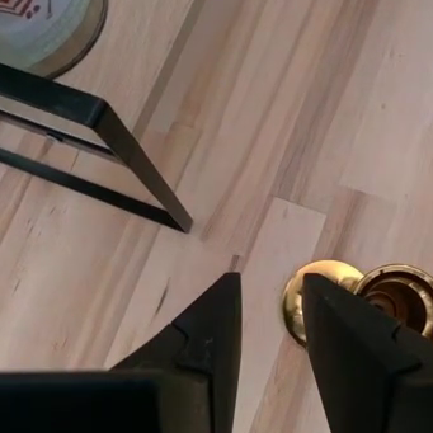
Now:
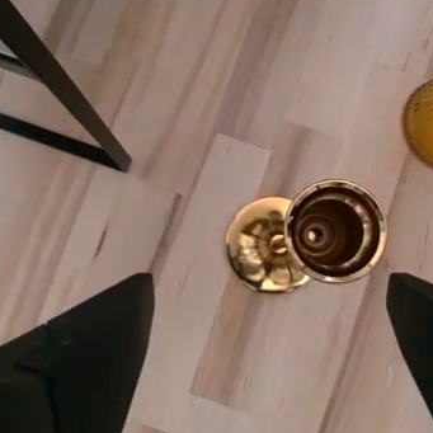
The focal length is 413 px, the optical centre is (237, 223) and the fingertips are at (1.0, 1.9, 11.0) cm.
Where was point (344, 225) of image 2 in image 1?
[406, 305]
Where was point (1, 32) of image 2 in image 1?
[103, 133]
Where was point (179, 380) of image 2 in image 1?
out of view
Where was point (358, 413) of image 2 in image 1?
out of view
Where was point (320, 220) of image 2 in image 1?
[382, 297]
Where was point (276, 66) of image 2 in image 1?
[331, 134]
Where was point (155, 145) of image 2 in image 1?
[215, 208]
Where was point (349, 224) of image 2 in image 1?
[411, 305]
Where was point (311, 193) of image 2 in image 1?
[376, 276]
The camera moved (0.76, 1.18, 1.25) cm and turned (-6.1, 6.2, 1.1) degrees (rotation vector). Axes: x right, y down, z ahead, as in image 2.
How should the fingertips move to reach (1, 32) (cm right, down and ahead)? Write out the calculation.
Match in image 1: (103, 133)
Lens distortion: small
Corrected for the turn = (103, 133) rotated by (6.1, -6.2, -1.1) degrees = (44, 84)
Disparity in y = 84 - 32 = 52 px
Pixels from centre = 84 - 223 = -139 px
Depth = (focal length * move down - pixels from centre * move ahead) / disparity = (413 * 1.18 - (-139) * 1.25) / 52 = (487.34 - (-173.75)) / 52 = 661.09 / 52 = 12.7 cm
Right of the camera = (x - centre x) * depth / focal length = (1 - 237) * 12.7 / 413 = -7.3 cm
Down from the camera = (y - centre y) * depth / focal length = (32 - 223) * 12.7 / 413 = -5.9 cm
Offset = (right, down, depth) - fingertips = (-7.3, -5.9, 12.7) - (1.0, 1.9, 11.0) = (-8.3, -7.8, 1.7) cm
If I closed now, would that point be between the fingertips? no
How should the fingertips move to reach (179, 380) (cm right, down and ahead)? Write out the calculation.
Match in image 1: out of view, so can't triangulate
Estimated depth: about 27.7 cm
Right of the camera = (x - centre x) * depth / focal length = (179 - 237) * 27.7 / 413 = -3.9 cm
Down from the camera = (y - centre y) * depth / focal length = (380 - 223) * 27.7 / 413 = 10.5 cm
Offset = (right, down, depth) - fingertips = (-3.9, 10.5, 27.7) - (1.0, 1.9, 11.0) = (-4.9, 8.6, 16.7) cm
If I closed now, would that point be between the fingertips? no
